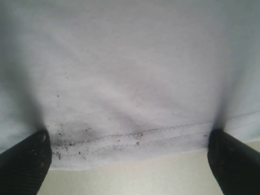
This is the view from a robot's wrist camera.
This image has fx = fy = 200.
To bring the fingertips to the stitched hem @ 134,140, the gripper must move 1 mm right, 2 mm up and 1 mm forward.
